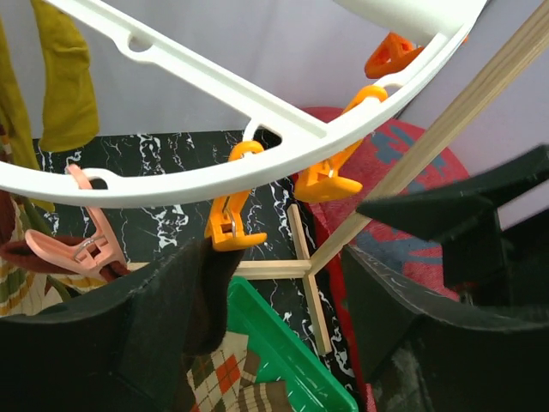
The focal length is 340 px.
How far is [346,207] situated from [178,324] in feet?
1.65

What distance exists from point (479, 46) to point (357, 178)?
42.0 cm

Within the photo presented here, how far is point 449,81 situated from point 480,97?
584 millimetres

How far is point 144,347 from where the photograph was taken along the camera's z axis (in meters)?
0.09

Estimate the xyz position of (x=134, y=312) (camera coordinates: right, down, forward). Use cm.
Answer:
(-3.3, 2.4, 7.8)

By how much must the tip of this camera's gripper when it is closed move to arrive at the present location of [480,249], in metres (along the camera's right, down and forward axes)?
(0.141, 0.008, 0.076)

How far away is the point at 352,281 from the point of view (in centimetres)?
12.9

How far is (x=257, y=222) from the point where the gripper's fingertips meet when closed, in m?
0.47

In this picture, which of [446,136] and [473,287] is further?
[446,136]

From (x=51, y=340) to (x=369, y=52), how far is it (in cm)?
76.8

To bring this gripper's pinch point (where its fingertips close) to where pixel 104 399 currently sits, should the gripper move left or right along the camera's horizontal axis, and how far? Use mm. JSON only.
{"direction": "left", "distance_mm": 34}

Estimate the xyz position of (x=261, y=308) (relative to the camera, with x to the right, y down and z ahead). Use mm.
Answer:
(-21, 140, 471)

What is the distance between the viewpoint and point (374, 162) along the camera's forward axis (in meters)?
0.61

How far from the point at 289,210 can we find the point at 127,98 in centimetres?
35.0

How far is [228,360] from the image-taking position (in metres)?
0.46

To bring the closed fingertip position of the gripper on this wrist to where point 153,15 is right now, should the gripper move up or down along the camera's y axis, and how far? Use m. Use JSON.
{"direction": "up", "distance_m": 0.294}

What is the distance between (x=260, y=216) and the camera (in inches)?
24.93

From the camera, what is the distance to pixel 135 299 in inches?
3.19

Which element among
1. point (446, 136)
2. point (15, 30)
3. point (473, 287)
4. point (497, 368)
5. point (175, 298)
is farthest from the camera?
point (15, 30)

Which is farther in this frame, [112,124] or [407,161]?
[112,124]

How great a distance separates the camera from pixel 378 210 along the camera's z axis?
9.65 inches

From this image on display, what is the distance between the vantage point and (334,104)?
79.9cm

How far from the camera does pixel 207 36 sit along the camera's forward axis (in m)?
0.53

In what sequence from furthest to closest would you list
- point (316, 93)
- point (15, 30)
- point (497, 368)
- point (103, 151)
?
point (316, 93), point (103, 151), point (15, 30), point (497, 368)

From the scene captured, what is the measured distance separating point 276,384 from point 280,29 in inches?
22.15

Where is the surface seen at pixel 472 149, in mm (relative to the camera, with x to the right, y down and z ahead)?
(443, -134, 747)

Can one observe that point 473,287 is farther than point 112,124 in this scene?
No
